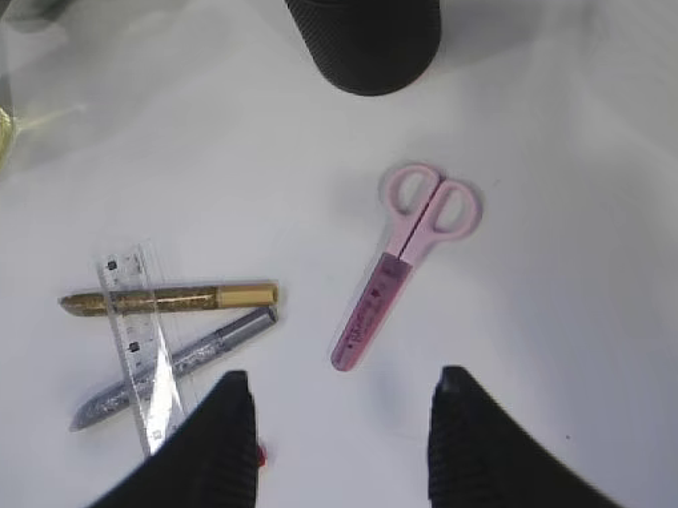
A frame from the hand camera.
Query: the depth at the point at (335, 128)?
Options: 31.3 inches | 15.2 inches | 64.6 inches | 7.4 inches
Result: 15.2 inches
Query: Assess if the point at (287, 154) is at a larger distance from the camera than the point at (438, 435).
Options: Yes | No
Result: Yes
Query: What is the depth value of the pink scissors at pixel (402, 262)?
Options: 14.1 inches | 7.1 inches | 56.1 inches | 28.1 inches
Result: 14.1 inches
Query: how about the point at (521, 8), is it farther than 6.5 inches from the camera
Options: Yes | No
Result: Yes
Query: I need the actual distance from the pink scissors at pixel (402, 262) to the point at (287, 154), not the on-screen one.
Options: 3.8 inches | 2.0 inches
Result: 3.8 inches
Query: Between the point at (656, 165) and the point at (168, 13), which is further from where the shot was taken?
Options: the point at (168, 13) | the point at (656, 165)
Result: the point at (168, 13)
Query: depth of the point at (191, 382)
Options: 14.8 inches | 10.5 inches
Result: 14.8 inches
